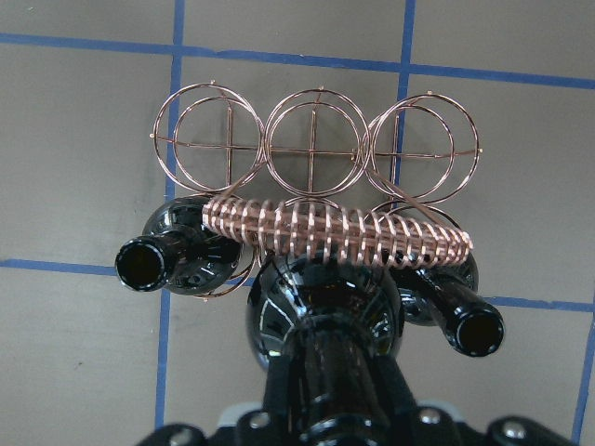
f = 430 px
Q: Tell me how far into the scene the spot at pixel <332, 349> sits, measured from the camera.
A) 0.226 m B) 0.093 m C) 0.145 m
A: C
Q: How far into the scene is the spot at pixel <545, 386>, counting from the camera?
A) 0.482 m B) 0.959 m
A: A
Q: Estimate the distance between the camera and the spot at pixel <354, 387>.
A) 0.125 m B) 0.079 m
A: A
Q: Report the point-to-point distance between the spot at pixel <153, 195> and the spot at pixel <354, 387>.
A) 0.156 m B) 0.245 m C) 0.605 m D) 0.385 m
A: D
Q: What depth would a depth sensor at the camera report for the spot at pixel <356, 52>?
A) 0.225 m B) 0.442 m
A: B
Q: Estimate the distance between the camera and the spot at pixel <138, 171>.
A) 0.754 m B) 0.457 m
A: B
